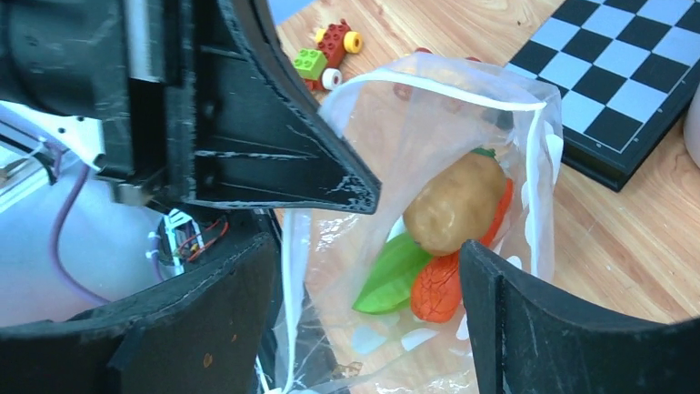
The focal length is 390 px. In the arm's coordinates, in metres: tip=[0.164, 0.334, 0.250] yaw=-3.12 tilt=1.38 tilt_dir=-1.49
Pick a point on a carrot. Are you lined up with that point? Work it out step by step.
Carrot: pixel (435, 298)
Where the gripper would land if it went straight down: (437, 319)
Error right in the image ≈ 0.000 m
Error up in the image ≈ 0.013 m
Image right, in the arm's axes = (cos(yaw), sin(yaw)) = (cos(-3.12), sin(-3.12)) = (-1.000, -0.022)
Image up, in the arm's axes = (-sin(yaw), cos(yaw)) = (0.022, -1.000)
Move = error right × image right + error up × image up = 0.000 × (-1.000, -0.022) + 0.013 × (0.022, -1.000) = (0.000, -0.013) m
Goal = tip + move = (0.164, 0.334) + (0.000, -0.013) = (0.164, 0.321) m
Distance to move = √(0.000² + (-0.013)²) = 0.013 m
Lined up (within 0.02 m)? 0.013 < 0.02, so yes
